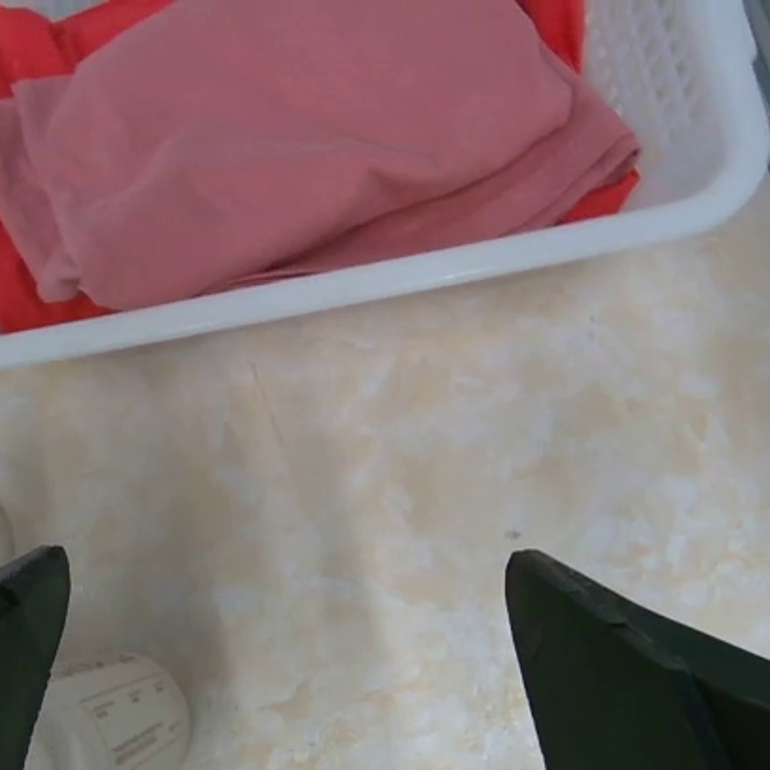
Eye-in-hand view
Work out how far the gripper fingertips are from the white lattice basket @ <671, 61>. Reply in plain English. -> Measured from the fingertips, the white lattice basket @ <671, 61> is 27.4 centimetres away.
